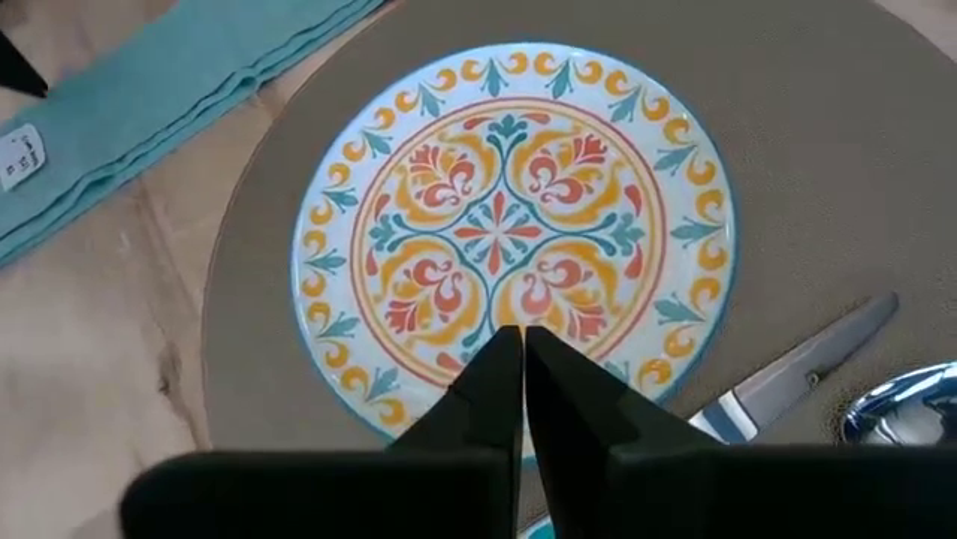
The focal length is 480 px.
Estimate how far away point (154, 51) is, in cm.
35.9
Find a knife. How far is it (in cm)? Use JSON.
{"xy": [763, 397], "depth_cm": 18.3}
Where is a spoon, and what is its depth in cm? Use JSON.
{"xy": [905, 412], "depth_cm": 14.8}
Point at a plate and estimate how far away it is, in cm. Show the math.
Location: (516, 202)
Edge pixels: (292, 263), (732, 199)
Size in the image = sqrt((732 - 292)**2 + (263 - 199)**2) = 445 px
True size ~ 20.5 cm
Distance = focal length * true size / size in the image = 480 * 20.5 / 445 = 22.1 cm
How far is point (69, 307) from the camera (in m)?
0.292
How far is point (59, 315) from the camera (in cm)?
29.3
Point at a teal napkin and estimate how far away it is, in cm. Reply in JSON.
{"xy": [117, 114], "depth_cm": 34.3}
